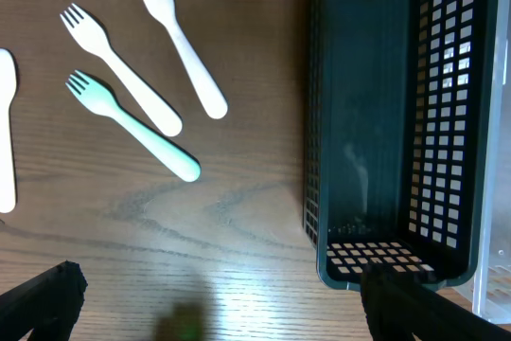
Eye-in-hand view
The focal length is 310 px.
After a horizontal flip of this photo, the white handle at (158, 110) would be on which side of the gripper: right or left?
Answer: right
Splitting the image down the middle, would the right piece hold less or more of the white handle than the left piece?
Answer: less
